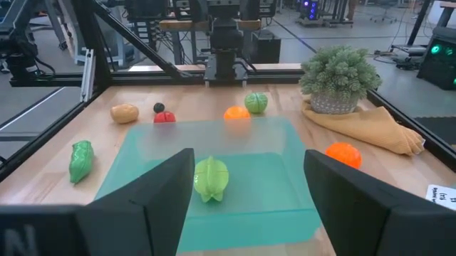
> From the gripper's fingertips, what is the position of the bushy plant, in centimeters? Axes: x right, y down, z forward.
(19.6, -11.1, 30.9)
